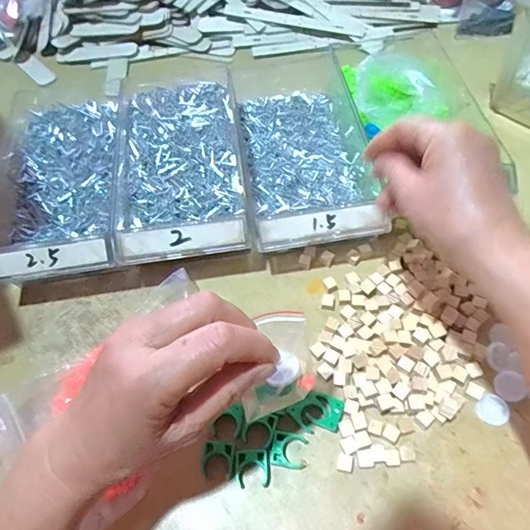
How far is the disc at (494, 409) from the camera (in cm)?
33.7
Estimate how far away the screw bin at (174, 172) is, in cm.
45.6
